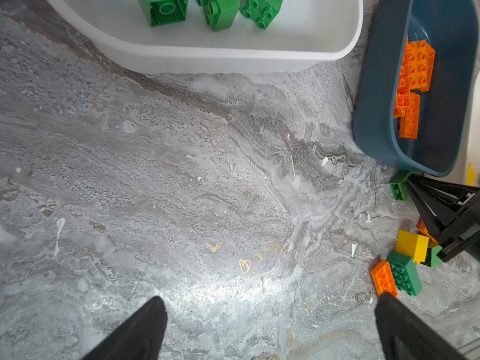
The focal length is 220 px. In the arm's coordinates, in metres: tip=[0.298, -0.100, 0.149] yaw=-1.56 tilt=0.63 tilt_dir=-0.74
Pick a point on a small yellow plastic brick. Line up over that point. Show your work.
Small yellow plastic brick: at (411, 244)
Spot straight below the gripper: (205, 235)
Gap right in the image ≈ 0.313 m
Gap up in the image ≈ -0.043 m
Image right, in the arm's axes = (cos(yaw), sin(yaw)) = (cos(-1.56), sin(-1.56)) = (0.011, -1.000)
Image up, in the arm's axes = (-sin(yaw), cos(yaw)) = (1.000, 0.011)
Move = gap right × image right + gap up × image up = 0.313 × (0.011, -1.000) + (-0.043) × (1.000, 0.011) = (-0.040, -0.313) m
Goal = tip + move = (0.298, -0.100) + (-0.040, -0.313) = (0.258, -0.413) m
Length of the move = √((-0.040)² + (-0.313)²) = 0.316 m
Lined up before the move (within 0.02 m)? 0.316 ≥ 0.02, so no
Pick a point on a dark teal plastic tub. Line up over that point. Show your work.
Dark teal plastic tub: at (433, 12)
Spot straight below the gripper: (205, 235)
Gap right in the image ≈ 0.330 m
Gap up in the image ≈ 0.289 m
Image right, in the arm's axes = (cos(yaw), sin(yaw)) = (cos(-1.56), sin(-1.56)) = (0.011, -1.000)
Image up, in the arm's axes = (-sin(yaw), cos(yaw)) = (1.000, 0.011)
Move = gap right × image right + gap up × image up = 0.330 × (0.011, -1.000) + 0.289 × (1.000, 0.011) = (0.293, -0.327) m
Goal = tip + move = (0.298, -0.100) + (0.293, -0.327) = (0.591, -0.427) m
Length of the move = √(0.293² + (-0.327)²) = 0.439 m
Lined up before the move (within 0.02 m)? 0.439 ≥ 0.02, so no
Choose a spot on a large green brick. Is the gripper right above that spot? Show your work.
Large green brick: at (164, 0)
Spot straight below the gripper: (205, 235)
Gap right in the image ≈ -0.037 m
Gap up in the image ≈ 0.179 m
Image right, in the arm's axes = (cos(yaw), sin(yaw)) = (cos(-1.56), sin(-1.56)) = (0.011, -1.000)
Image up, in the arm's axes = (-sin(yaw), cos(yaw)) = (1.000, 0.011)
Move = gap right × image right + gap up × image up = -0.037 × (0.011, -1.000) + 0.179 × (1.000, 0.011) = (0.179, 0.039) m
Goal = tip + move = (0.298, -0.100) + (0.179, 0.039) = (0.477, -0.061) m
Length of the move = √(0.179² + 0.039²) = 0.183 m
Lined up (within 0.02 m)? 0.183 ≥ 0.02, so no
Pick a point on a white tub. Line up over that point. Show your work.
White tub: at (313, 31)
Spot straight below the gripper: (205, 235)
Gap right in the image ≈ 0.120 m
Gap up in the image ≈ 0.215 m
Image right, in the arm's axes = (cos(yaw), sin(yaw)) = (cos(-1.56), sin(-1.56)) = (0.011, -1.000)
Image up, in the arm's axes = (-sin(yaw), cos(yaw)) = (1.000, 0.011)
Move = gap right × image right + gap up × image up = 0.120 × (0.011, -1.000) + 0.215 × (1.000, 0.011) = (0.216, -0.118) m
Goal = tip + move = (0.298, -0.100) + (0.216, -0.118) = (0.514, -0.218) m
Length of the move = √(0.216² + (-0.118)²) = 0.246 m
Lined up before the move (within 0.02 m)? 0.246 ≥ 0.02, so no
